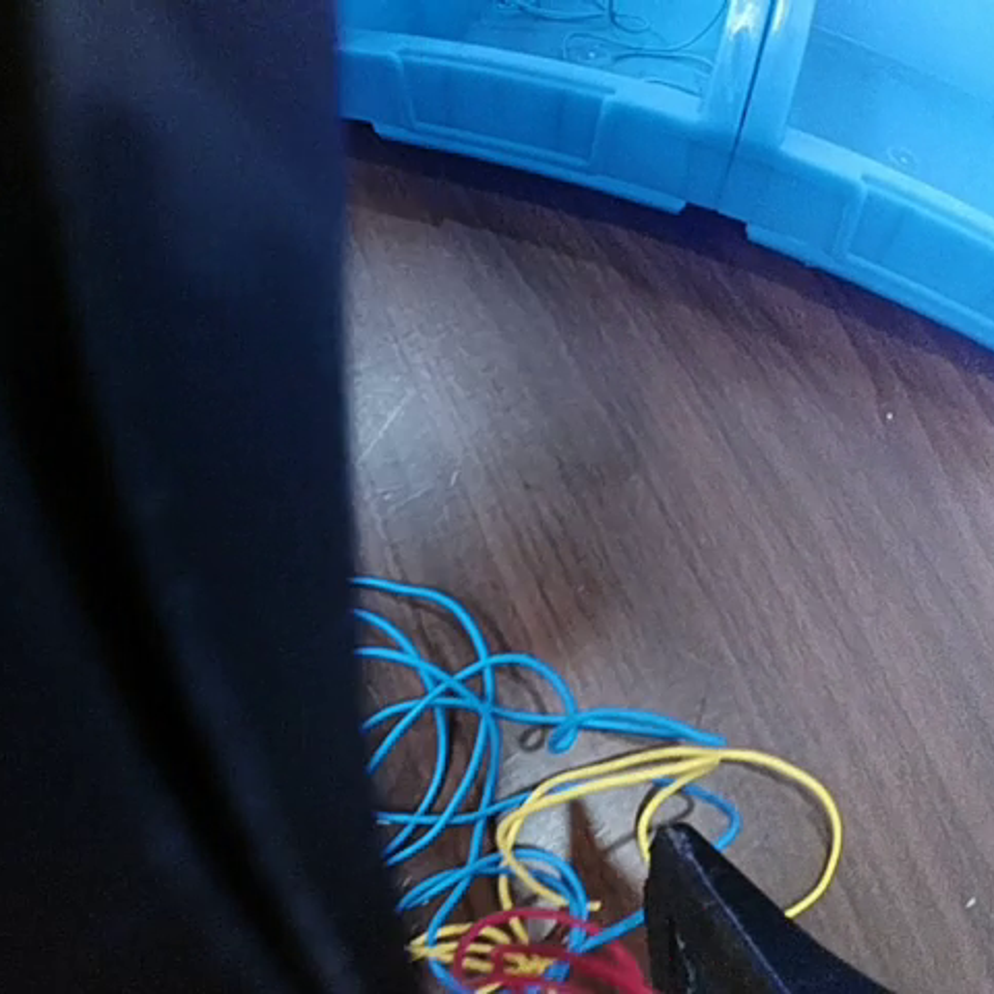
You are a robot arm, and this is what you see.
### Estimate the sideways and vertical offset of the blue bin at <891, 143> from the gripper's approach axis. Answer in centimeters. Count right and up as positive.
+20.7, +13.4

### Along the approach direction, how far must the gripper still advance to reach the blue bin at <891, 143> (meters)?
0.225

